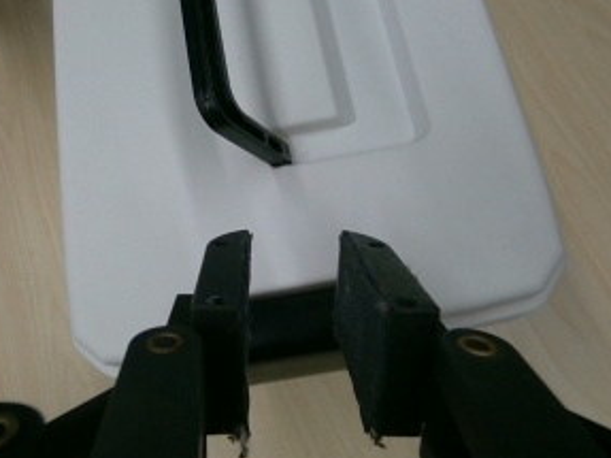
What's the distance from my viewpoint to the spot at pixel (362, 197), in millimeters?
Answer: 167
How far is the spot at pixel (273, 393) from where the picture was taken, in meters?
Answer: 0.288
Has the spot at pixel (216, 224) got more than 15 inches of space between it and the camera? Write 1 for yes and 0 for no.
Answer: 0
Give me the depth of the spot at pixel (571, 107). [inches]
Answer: 13.2
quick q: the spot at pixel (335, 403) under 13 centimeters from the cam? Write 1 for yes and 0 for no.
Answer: 0
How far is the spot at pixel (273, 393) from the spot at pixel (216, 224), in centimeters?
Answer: 16.3
